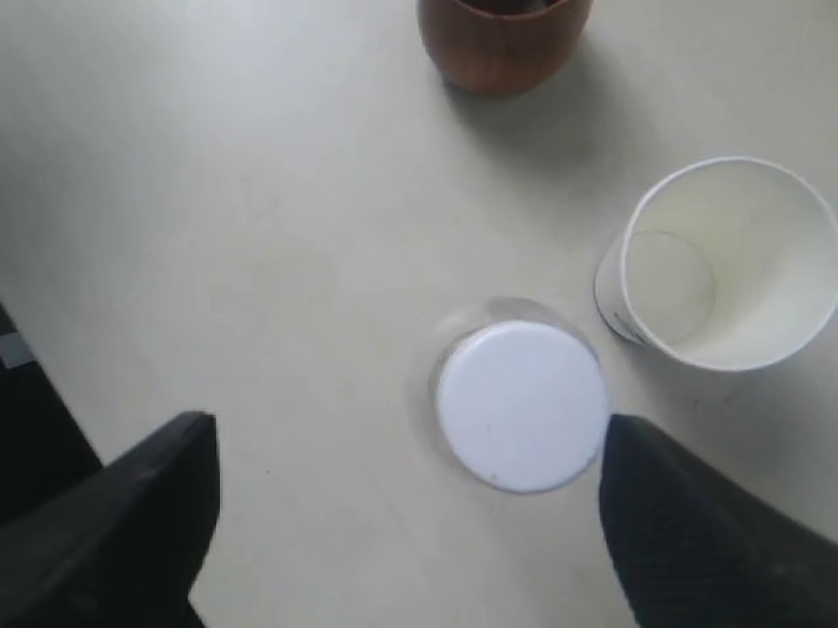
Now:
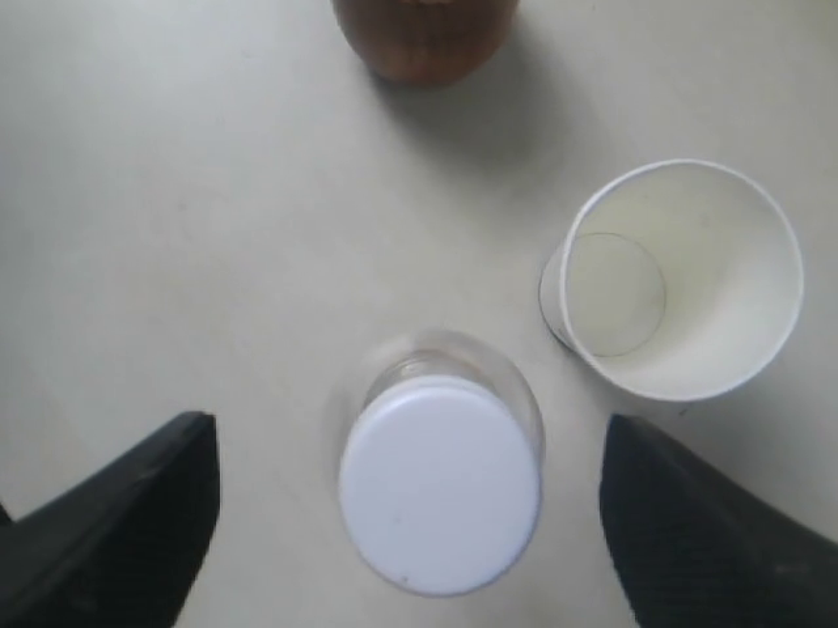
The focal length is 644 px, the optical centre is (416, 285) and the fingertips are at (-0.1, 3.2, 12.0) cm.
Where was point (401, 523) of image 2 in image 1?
[491, 432]
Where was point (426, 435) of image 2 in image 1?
[510, 362]
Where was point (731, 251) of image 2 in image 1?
[779, 246]
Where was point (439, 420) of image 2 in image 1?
[522, 350]
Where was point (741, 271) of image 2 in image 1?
[789, 265]
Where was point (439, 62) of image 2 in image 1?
[512, 72]
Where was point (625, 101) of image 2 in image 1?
[681, 111]
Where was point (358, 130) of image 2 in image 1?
[433, 135]
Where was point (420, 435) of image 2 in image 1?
[506, 362]
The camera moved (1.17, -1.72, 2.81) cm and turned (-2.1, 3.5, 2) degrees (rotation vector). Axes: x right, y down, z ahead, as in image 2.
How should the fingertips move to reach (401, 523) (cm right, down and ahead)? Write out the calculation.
Same point in image 1: (491, 432)
Lens distortion: small
Without the rotation = (491, 432) rotated by (2.1, -3.5, -2) degrees = (456, 405)
Parallax in y = 405 - 523 = -118 px
Pixels from centre = 405 - 285 = 120 px
Depth = (focal length * move down - pixels from centre * move ahead) / parallax = (644 * (-1.72) - 120 * 2.81) / (-118) = (-1107.68 - 337.2) / (-118) = -1444.88 / (-118) = 12.2 cm
Right of the camera = (x - centre x) * depth / focal length = (401 - 416) * 12.2 / 644 = -0.3 cm
Down from the camera = (y - centre y) * depth / focal length = (523 - 285) * 12.2 / 644 = 4.5 cm
Offset = (right, down, depth) - fingertips = (-0.3, 4.5, 12.2) - (-0.1, 3.2, 12.0) = (-0.2, 1.3, 0.2) cm
Would closing now pinch that exact spot? maybe
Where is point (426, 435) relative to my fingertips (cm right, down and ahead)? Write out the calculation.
Same point in image 1: (510, 362)
Lens distortion: small
Without the rotation = (510, 362) rotated by (2.1, -3.5, -2) degrees = (472, 335)
Parallax in y = 335 - 435 = -100 px
Pixels from centre = 335 - 285 = 50 px
Depth = (focal length * move down - pixels from centre * move ahead) / parallax = (644 * (-1.72) - 50 * 2.81) / (-100) = (-1107.68 - 140.5) / (-100) = -1248.18 / (-100) = 12.5 cm
Right of the camera = (x - centre x) * depth / focal length = (426 - 416) * 12.5 / 644 = 0.2 cm
Down from the camera = (y - centre y) * depth / focal length = (435 - 285) * 12.5 / 644 = 2.9 cm
Offset = (right, down, depth) - fingertips = (0.2, 2.9, 12.5) - (-0.1, 3.2, 12.0) = (0.3, -0.3, 0.5) cm
Would closing now pinch that exact spot? maybe
